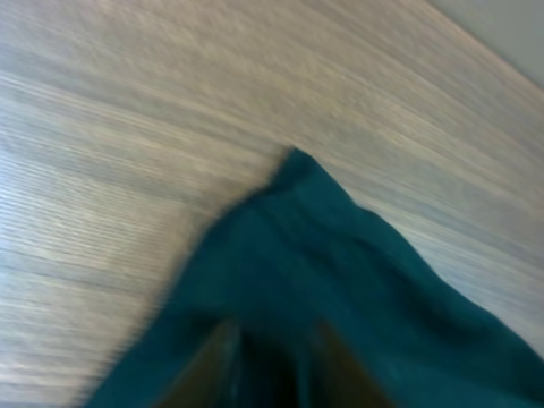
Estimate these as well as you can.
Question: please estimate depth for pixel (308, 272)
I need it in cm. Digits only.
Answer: 23

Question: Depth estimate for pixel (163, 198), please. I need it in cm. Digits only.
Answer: 20

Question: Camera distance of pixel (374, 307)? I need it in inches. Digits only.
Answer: 10

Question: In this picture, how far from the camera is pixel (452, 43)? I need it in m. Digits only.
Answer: 0.37

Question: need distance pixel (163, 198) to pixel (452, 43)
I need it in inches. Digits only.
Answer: 13

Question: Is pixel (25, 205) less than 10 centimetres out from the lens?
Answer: no

